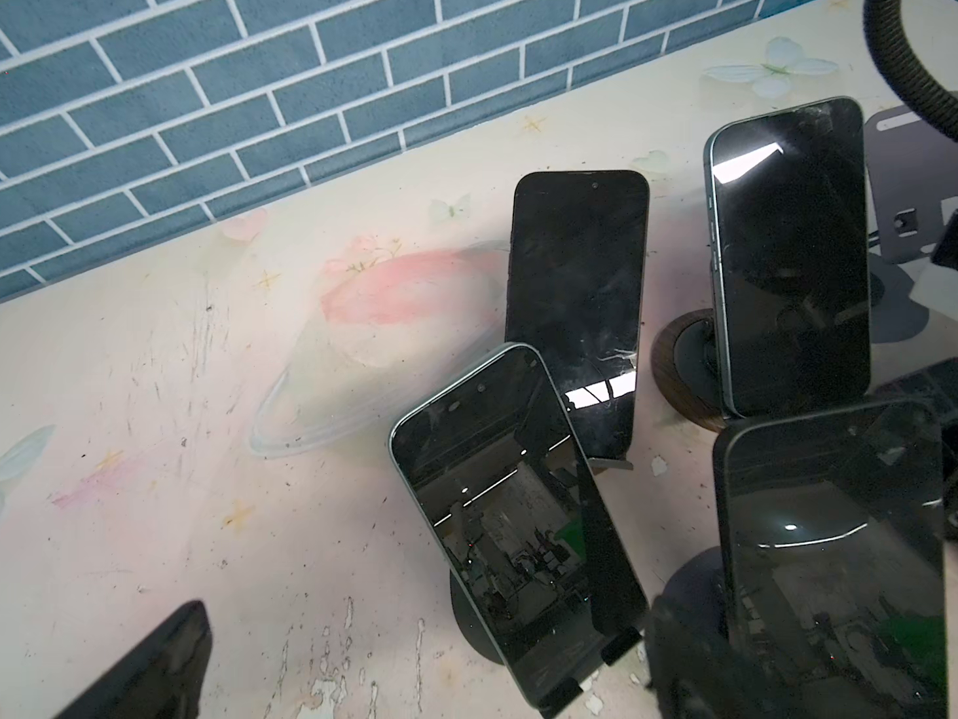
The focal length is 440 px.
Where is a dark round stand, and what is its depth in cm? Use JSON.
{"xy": [683, 351], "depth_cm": 30.7}
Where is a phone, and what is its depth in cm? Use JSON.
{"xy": [783, 163], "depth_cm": 22.3}
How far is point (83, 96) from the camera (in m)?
0.416
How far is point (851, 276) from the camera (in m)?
0.230
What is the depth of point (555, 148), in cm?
46.3
